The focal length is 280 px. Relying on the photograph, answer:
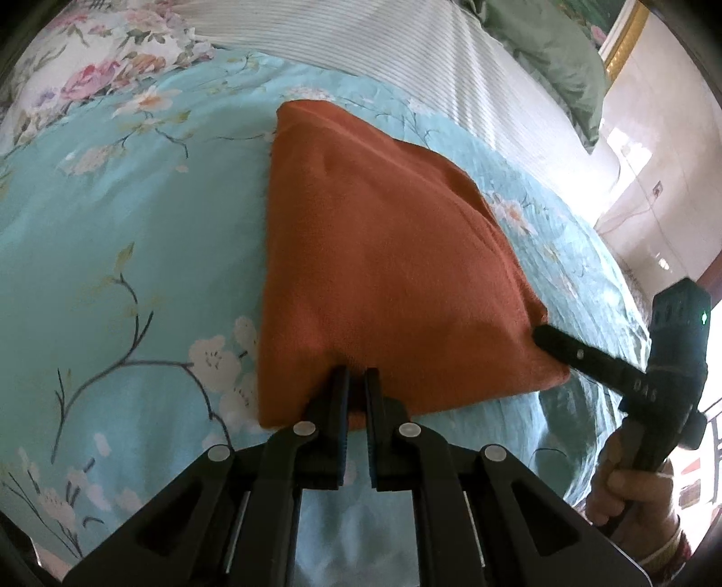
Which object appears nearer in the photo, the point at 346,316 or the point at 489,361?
the point at 346,316

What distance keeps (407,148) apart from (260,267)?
0.749 feet

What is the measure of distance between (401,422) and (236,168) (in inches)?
8.57

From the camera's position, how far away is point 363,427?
0.366ft

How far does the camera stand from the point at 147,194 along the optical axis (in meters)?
0.146

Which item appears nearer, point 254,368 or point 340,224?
point 254,368

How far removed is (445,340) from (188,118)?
1.069ft

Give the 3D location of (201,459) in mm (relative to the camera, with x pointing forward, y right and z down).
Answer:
(62, -44, 44)

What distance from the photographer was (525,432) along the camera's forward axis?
160mm

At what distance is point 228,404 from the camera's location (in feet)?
0.344

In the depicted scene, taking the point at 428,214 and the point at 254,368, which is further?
the point at 428,214

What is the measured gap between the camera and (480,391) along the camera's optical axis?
13.9 centimetres

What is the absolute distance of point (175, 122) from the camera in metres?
0.203

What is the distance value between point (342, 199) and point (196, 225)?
93mm

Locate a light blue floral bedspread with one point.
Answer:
(112,252)

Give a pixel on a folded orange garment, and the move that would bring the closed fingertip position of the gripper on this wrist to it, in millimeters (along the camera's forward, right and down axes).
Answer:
(383, 252), offset (17, 15, -62)

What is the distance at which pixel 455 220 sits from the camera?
20.4cm

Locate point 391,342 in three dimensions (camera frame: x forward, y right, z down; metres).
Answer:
(0.126, 0.017, 0.017)

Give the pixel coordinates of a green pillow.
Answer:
[556, 59]

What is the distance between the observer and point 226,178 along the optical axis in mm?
184
